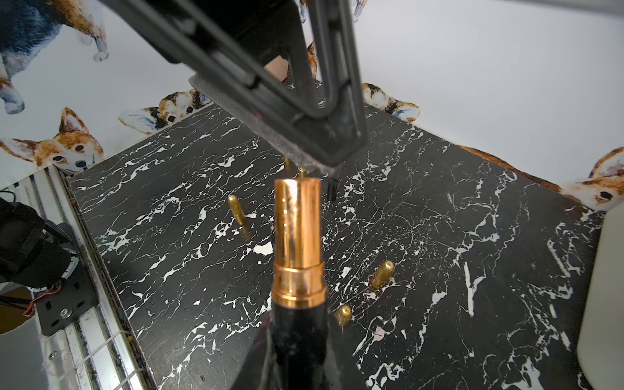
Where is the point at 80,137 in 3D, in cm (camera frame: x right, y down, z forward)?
(-55.1, -13.9, 54.0)

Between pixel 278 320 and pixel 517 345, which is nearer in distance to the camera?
pixel 278 320

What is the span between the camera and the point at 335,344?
69 millimetres

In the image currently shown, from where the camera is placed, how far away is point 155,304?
34.2cm

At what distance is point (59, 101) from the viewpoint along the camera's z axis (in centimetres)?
48.6

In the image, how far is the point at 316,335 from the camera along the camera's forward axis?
0.064m

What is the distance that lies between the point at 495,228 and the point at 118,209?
2.400ft

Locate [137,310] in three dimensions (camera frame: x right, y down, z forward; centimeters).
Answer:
(-25.6, 16.4, 33.8)

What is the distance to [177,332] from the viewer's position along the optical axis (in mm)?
318

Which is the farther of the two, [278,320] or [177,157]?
[177,157]

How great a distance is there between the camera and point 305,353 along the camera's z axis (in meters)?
0.063

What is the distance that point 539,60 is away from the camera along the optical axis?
0.379 meters

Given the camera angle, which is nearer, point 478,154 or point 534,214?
point 534,214

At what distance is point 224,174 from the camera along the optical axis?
49.7cm

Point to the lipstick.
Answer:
[297, 236]

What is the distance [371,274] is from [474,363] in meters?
0.159

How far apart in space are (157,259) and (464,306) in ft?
1.651

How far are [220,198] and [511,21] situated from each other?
0.613 m
